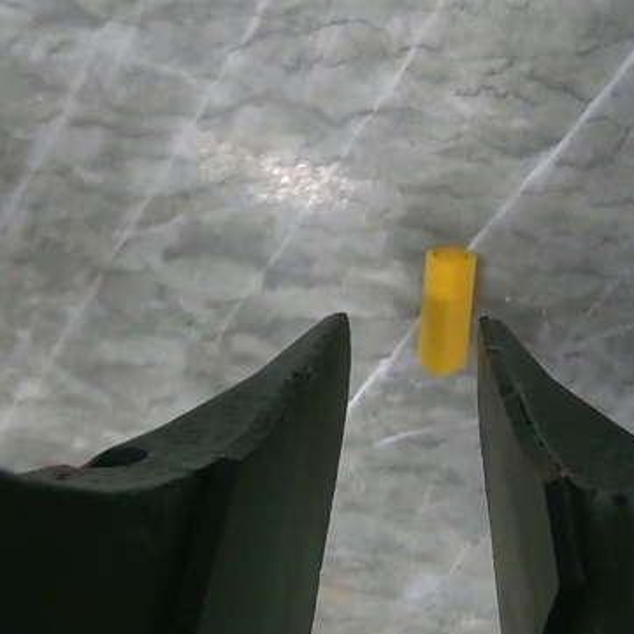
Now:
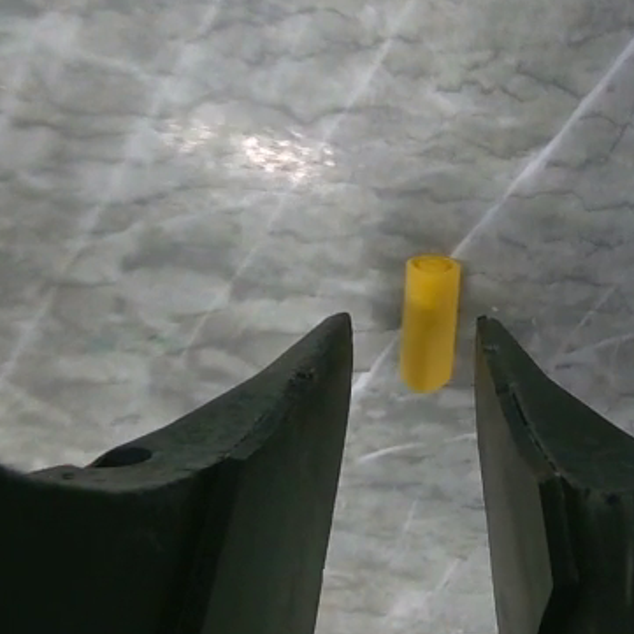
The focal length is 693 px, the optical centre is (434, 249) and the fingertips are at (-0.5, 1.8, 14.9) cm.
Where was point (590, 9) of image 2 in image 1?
[597, 22]
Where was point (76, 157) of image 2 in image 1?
[127, 153]
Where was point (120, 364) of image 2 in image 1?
[158, 348]
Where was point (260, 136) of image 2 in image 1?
[295, 135]
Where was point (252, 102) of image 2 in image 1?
[287, 105]
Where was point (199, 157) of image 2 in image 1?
[238, 154]
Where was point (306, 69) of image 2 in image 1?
[337, 75]
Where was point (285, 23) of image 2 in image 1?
[320, 33]
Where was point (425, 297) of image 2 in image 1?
[442, 287]
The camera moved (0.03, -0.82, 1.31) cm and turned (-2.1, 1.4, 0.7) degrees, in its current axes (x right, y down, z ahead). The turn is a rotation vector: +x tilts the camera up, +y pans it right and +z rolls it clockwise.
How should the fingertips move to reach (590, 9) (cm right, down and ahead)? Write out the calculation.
Match in image 1: (597, 22)
Lens distortion: small
Corrected for the turn = (597, 22) rotated by (2.1, -1.4, -0.7) degrees = (578, -7)
Disparity in y = -7 − 9 = -16 px
Pixels from centre = -7 − 249 = -256 px
Depth = (focal length × move down − pixels from centre × move ahead) ÷ disparity = (693 × (-0.82) − (-256) × 1.31) ÷ (-16) = (-568.26 − (-335.36)) ÷ (-16) = -232.9 ÷ (-16) = 14.6 cm
Right of the camera = (x − centre x) × depth ÷ focal length = (590 − 434) × 14.6 ÷ 693 = 3.3 cm
Down from the camera = (y − centre y) × depth ÷ focal length = (9 − 249) × 14.6 ÷ 693 = -5.1 cm
From the fingertips = (right, down, depth) − fingertips = (3.3, -5.1, 14.6) − (-0.5, 1.8, 14.9) = (3.8, -6.9, -0.3) cm
Between the fingers? no
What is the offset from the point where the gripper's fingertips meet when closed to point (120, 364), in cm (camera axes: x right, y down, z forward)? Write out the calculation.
Match in image 1: (158, 348)
Lens distortion: small
Corrected for the turn = (158, 348) rotated by (2.1, -1.4, -0.7) degrees = (141, 327)
Disparity in y = 327 − 364 = -37 px
Pixels from centre = 327 − 249 = 78 px
Depth = (focal length × move down − pixels from centre × move ahead) ÷ disparity = (693 × (-0.82) − 78 × 1.31) ÷ (-37) = (-568.26 − 102.18) ÷ (-37) = -670.44 ÷ (-37) = 18.1 cm
Right of the camera = (x − centre x) × depth ÷ focal length = (120 − 434) × 18.1 ÷ 693 = -8.2 cm
Down from the camera = (y − centre y) × depth ÷ focal length = (364 − 249) × 18.1 ÷ 693 = 3.0 cm
From the fingertips = (right, down, depth) − fingertips = (-8.2, 3.0, 18.1) − (-0.5, 1.8, 14.9) = (-7.7, 1.2, 3.2) cm
Between the fingers? no
